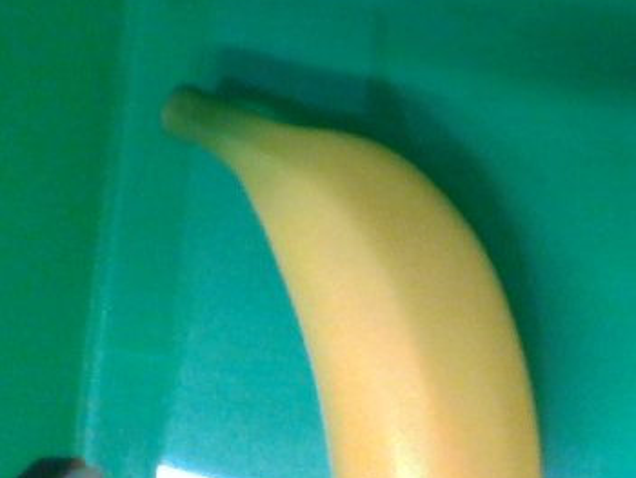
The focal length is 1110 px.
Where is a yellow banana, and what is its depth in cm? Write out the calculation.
Position in the image: (400, 329)
Edge pixels: (299, 324), (478, 243)
Size in the image = sqrt((478 - 299)^2 + (324 - 243)^2) = 196 px
True size: about 3.6 cm
Depth = focal length * true size / size in the image = 1110 * 3.6 / 196 = 20.4 cm
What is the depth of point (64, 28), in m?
0.205
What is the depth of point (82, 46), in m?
0.212
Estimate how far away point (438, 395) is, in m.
0.190
